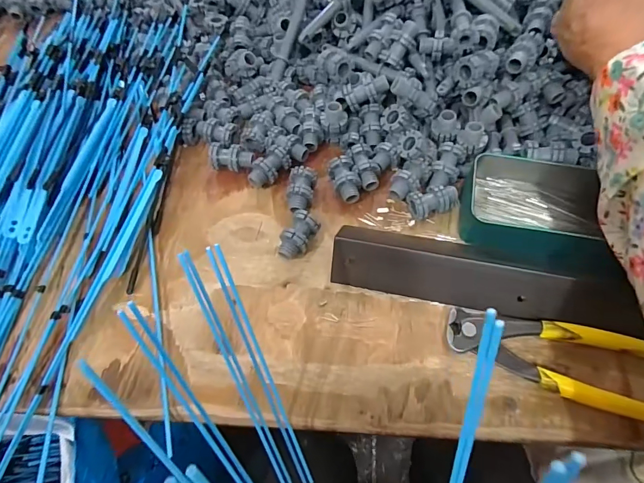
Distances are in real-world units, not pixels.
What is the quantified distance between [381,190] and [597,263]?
165mm

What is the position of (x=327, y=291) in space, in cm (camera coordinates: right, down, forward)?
(0.4, 3.8, 28.4)

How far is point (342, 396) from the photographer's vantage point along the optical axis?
0.247 meters

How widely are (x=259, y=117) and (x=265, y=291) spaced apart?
162 millimetres

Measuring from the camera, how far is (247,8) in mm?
401

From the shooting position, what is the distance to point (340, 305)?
27.9cm

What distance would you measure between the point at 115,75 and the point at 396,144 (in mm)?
297

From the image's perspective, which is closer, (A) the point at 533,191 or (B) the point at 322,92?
(A) the point at 533,191

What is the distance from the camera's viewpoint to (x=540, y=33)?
30.9 cm

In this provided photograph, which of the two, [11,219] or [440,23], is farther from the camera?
[440,23]

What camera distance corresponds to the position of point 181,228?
0.312 metres

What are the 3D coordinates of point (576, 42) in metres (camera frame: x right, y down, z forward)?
(0.180, -0.141, 0.262)

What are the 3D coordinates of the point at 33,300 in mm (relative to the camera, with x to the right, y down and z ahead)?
(-221, 45, 283)

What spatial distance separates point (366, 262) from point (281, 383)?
0.337 ft

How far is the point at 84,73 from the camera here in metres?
0.365

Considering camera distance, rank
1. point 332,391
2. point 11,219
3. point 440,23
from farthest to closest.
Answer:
1. point 440,23
2. point 11,219
3. point 332,391

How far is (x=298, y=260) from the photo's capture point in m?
0.295

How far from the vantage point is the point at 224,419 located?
0.846ft

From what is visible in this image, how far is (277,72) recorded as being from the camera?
358 millimetres

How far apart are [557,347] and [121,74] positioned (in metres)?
0.466

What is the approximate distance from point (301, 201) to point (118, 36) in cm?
29.0

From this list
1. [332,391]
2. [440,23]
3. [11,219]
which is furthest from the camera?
[440,23]
